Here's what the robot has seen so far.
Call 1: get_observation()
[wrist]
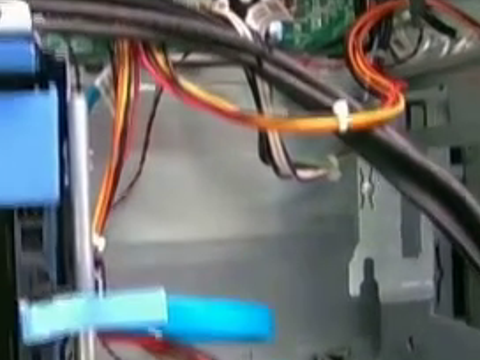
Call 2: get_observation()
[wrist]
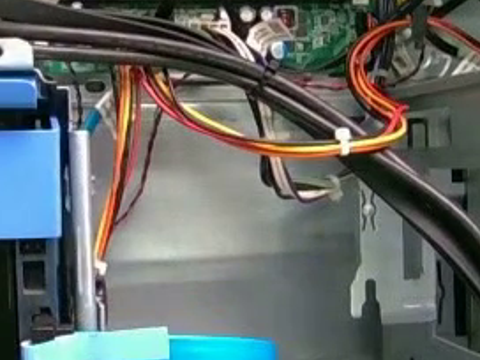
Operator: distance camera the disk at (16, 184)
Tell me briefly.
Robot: About 16.2 centimetres from the camera.
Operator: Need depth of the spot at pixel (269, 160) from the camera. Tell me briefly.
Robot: Maybe 27.9 centimetres.
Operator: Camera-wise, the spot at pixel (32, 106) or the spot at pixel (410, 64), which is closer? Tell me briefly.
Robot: Looks like the spot at pixel (32, 106).
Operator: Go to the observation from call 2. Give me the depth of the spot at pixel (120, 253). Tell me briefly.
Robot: 32.6 centimetres, roughly.
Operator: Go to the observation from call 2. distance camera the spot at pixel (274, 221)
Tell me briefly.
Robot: It's 35.0 centimetres away.
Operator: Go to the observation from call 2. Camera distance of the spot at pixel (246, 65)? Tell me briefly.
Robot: 26.1 centimetres.
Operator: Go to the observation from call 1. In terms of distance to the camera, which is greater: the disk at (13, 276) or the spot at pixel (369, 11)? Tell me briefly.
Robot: Probably the spot at pixel (369, 11).
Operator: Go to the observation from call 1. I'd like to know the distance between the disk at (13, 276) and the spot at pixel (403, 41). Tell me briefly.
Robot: Estimated: 23.6 centimetres.
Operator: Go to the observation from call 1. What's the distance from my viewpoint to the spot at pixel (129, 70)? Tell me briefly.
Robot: Approximately 25.5 centimetres.
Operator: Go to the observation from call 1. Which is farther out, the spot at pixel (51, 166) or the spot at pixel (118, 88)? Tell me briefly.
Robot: The spot at pixel (118, 88), by depth.
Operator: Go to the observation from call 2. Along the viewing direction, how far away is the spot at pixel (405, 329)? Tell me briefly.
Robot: Estimated at 33.4 centimetres.
